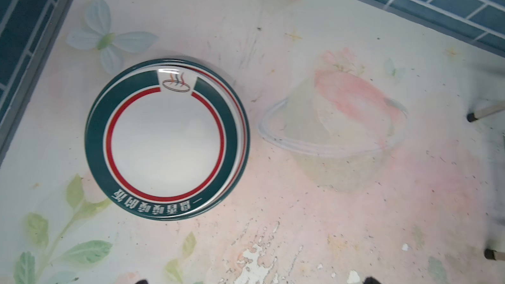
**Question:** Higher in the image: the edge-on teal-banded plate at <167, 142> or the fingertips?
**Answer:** The edge-on teal-banded plate at <167, 142>

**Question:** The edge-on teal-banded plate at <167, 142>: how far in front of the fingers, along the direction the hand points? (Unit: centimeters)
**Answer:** 20.9 cm

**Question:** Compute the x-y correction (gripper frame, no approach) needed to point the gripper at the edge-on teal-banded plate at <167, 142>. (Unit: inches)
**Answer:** Left 4.7 in / down 0.9 in

